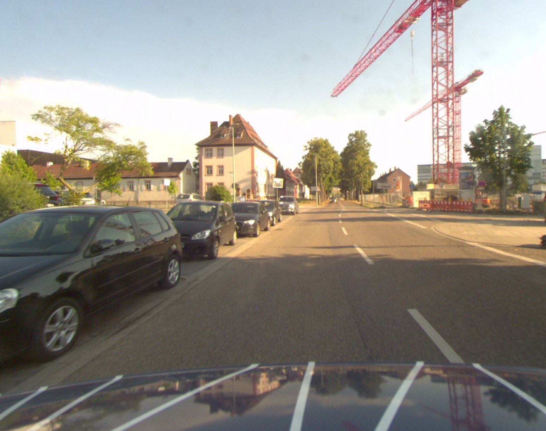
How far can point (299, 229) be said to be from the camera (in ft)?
54.7

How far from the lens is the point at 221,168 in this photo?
63.1m

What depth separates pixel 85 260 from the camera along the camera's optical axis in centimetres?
391

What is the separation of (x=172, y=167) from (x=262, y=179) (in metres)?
17.9

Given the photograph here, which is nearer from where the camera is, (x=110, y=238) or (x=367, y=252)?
(x=110, y=238)

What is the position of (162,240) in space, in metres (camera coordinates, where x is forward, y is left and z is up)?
(5.72, 1.82, -0.41)

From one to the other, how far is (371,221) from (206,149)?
50.1m

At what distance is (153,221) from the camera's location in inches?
222

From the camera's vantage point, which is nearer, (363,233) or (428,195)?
(363,233)

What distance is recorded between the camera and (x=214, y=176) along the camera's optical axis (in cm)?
6325

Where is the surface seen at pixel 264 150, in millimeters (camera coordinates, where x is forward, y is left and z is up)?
(68944, 1309, 13897)

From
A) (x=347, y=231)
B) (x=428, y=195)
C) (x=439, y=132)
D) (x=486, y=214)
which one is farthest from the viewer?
(x=439, y=132)

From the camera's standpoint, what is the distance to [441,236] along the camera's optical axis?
37.5 ft

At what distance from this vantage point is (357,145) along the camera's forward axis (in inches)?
2804

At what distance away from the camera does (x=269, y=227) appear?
16231 mm

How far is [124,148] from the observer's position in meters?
16.7

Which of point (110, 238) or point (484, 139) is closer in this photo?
point (110, 238)

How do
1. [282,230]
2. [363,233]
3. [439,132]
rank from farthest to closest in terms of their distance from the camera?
[439,132]
[282,230]
[363,233]

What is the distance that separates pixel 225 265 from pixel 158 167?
63.7m

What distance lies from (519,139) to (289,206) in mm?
20569

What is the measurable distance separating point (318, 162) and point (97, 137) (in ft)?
151

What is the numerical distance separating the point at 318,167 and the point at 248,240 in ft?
149

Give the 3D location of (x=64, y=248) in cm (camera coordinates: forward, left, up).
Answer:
(512, 297, -46)
